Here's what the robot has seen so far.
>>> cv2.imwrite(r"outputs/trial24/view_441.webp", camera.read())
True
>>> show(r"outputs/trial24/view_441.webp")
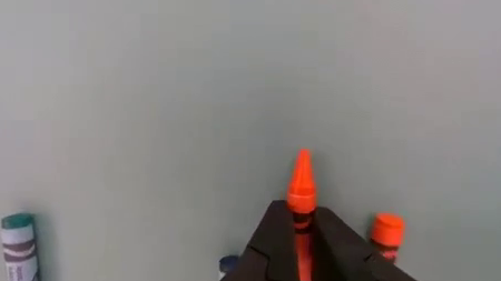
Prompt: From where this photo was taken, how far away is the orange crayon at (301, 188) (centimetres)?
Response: 9.6 cm

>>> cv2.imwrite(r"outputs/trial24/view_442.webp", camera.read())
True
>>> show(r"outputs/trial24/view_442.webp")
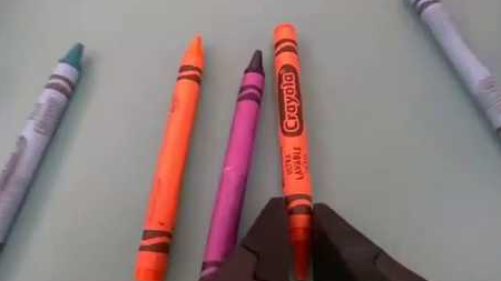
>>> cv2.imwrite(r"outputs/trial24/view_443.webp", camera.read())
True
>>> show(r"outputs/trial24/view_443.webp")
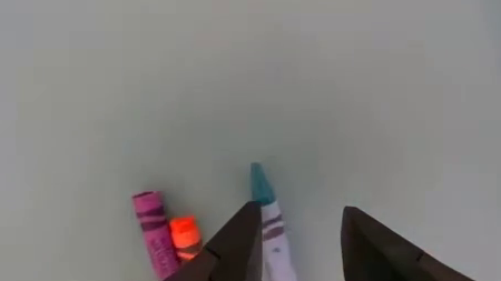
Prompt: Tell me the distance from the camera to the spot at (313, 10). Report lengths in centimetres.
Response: 9.7 cm

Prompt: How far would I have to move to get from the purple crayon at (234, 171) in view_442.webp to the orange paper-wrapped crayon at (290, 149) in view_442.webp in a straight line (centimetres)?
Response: 1.8 cm

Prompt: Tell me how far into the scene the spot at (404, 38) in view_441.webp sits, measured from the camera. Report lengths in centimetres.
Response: 9.1 cm

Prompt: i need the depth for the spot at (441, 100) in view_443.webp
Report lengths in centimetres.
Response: 10.1 cm

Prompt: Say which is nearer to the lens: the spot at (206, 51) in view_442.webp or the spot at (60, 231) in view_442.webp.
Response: The spot at (60, 231) in view_442.webp

